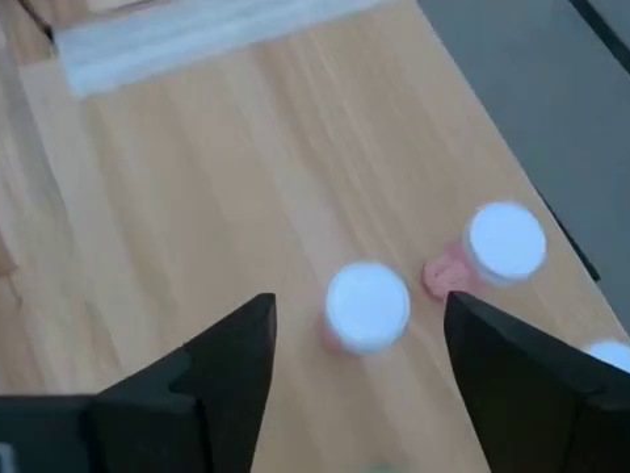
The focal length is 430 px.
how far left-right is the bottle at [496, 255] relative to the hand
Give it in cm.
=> 4.6 right
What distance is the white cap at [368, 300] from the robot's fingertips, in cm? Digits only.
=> 2.3
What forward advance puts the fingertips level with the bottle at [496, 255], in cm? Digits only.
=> 3.4
